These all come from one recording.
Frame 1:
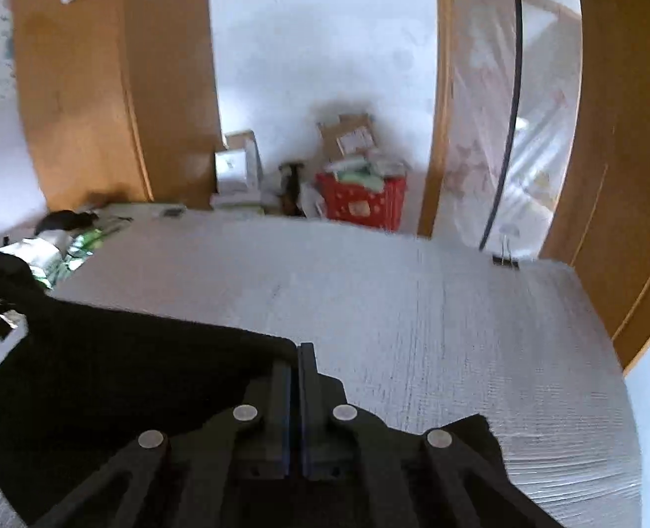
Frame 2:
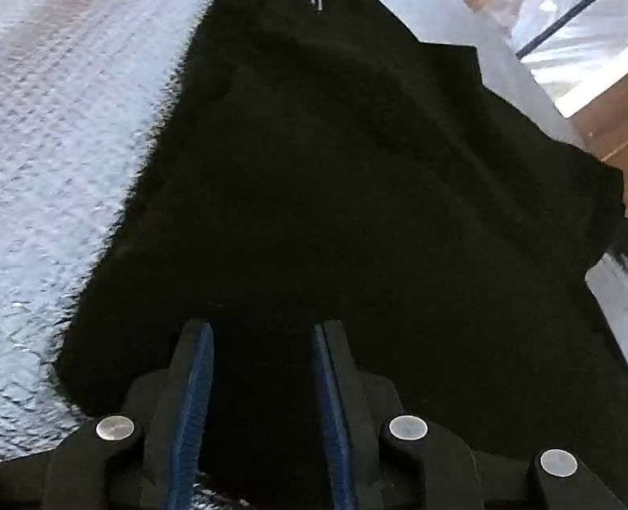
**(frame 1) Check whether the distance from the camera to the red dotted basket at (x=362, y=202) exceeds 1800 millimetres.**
no

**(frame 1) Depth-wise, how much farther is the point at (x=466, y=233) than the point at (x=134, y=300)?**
The gap is 1352 millimetres.

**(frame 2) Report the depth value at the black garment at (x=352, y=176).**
It's 202 millimetres away.

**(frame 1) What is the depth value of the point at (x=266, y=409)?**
Somewhere near 84 millimetres.

